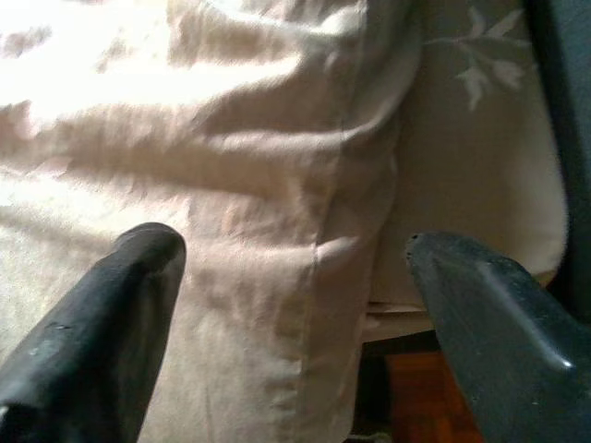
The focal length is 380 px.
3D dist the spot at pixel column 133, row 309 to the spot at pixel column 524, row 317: 2.7 inches.
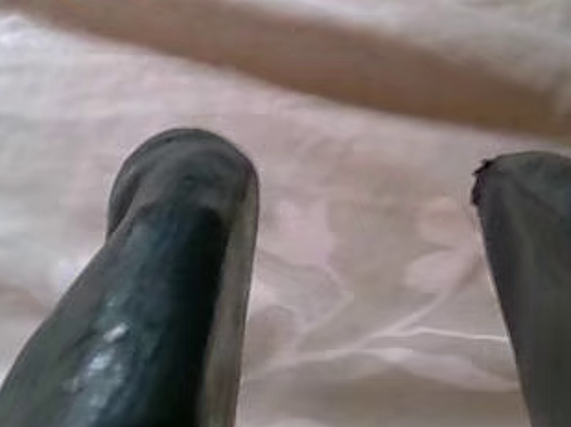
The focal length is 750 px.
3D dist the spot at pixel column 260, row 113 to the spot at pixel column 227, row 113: 0.5 inches.
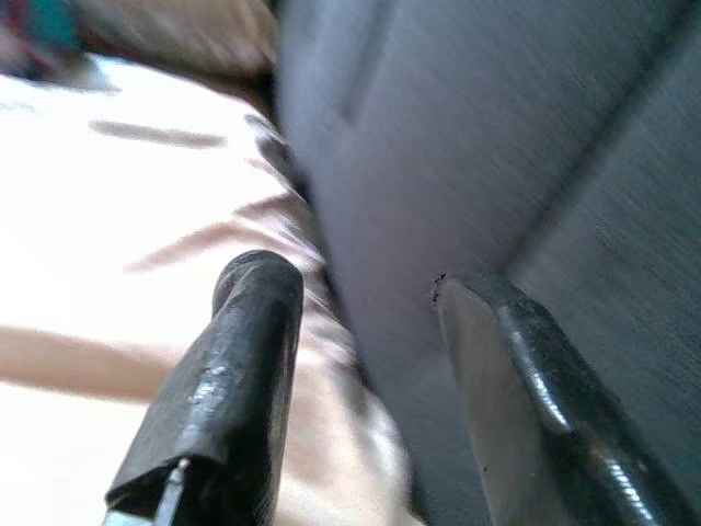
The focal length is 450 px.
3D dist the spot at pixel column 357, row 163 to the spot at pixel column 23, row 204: 9.2 inches.
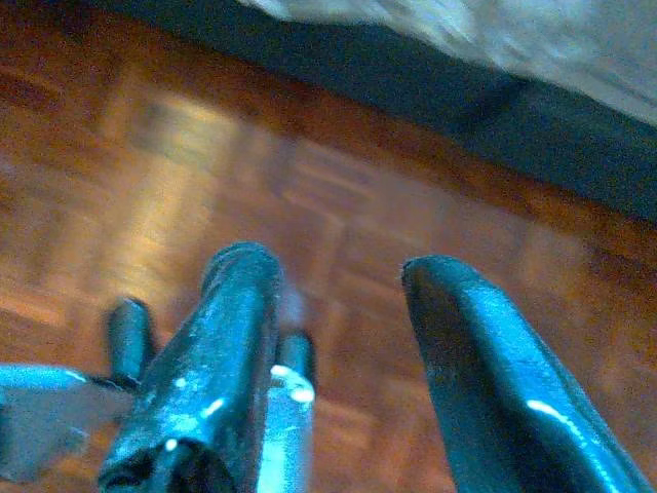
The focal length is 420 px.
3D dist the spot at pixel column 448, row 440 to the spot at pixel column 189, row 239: 25.4 inches.
